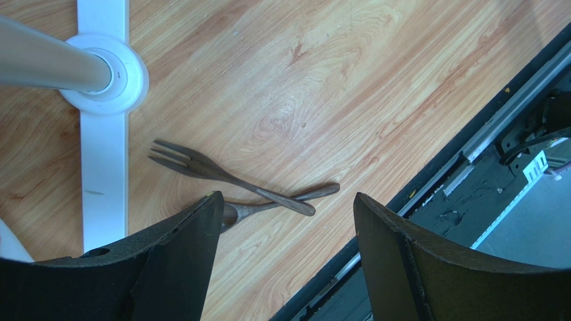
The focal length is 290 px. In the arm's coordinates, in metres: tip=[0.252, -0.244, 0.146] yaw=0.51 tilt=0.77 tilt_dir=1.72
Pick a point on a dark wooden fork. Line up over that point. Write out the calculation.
Dark wooden fork: at (221, 176)
Going straight down, the gripper lands at: (241, 160)
Offset right in the picture ≈ -0.020 m
Offset up in the picture ≈ -0.012 m
Picture right, in the arm's axes = (cos(yaw), sin(yaw)) = (cos(0.51), sin(0.51)) = (0.873, 0.488)
Picture up, in the arm's axes = (-sin(yaw), cos(yaw)) = (-0.488, 0.873)
Move = offset right × picture right + offset up × picture up = -0.020 × (0.873, 0.488) + (-0.012) × (-0.488, 0.873) = (-0.012, -0.020) m
Goal = tip + move = (0.252, -0.244) + (-0.012, -0.020) = (0.240, -0.264) m
Length of the move = √((-0.012)² + (-0.020)²) = 0.023 m
Lined up before moving (within 0.02 m)? 0.023 ≥ 0.02, so no
